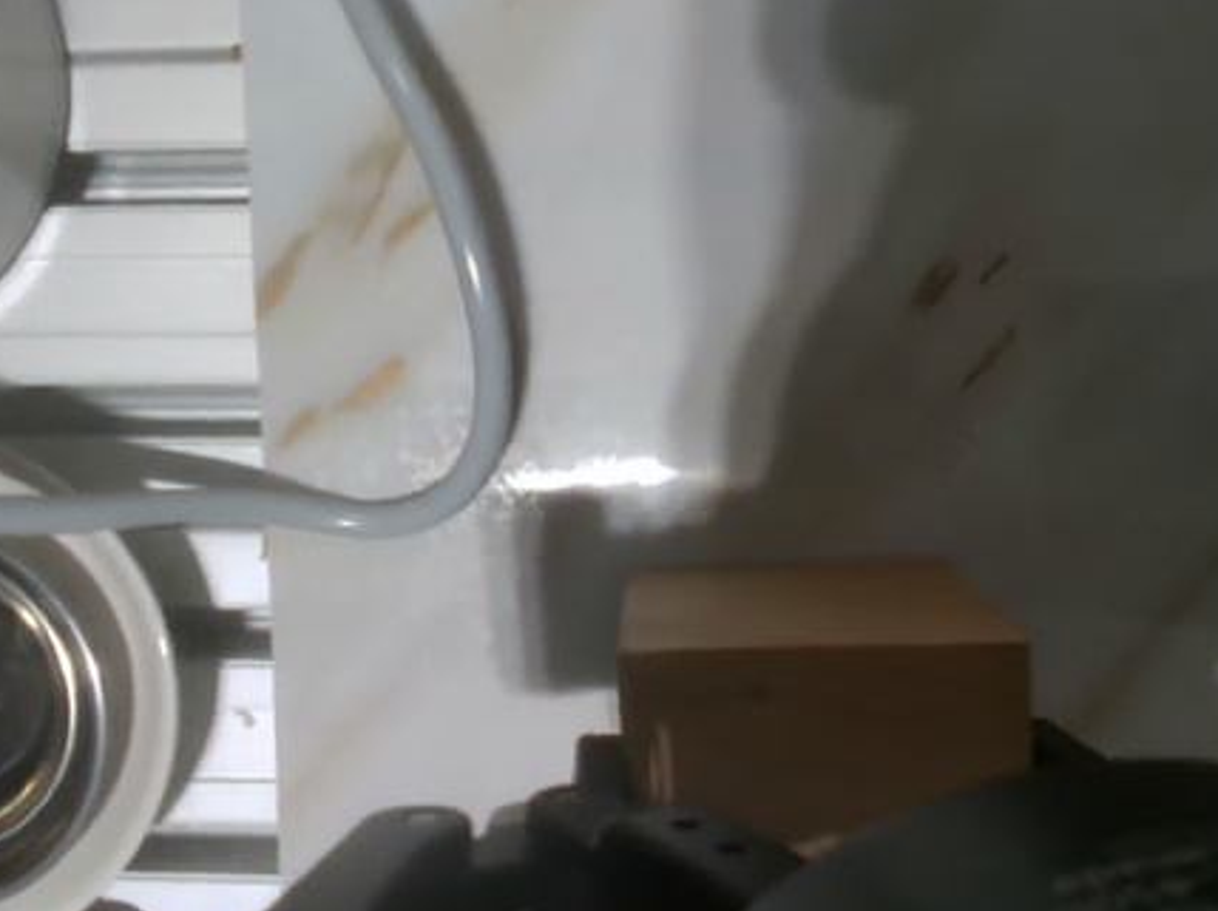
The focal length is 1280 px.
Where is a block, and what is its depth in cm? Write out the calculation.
Location: (827, 682)
Endpoints: (623, 712), (1029, 700)
Size in the image = √((1029 − 623)² + (712 − 700)²) = 406 px
Actual size ≈ 5.0 cm
Depth = focal length × actual size / size in the image = 1280 × 5.0 / 406 = 15.8 cm
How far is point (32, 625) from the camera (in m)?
0.247
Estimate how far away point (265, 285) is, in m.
0.247
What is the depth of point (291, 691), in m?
0.257
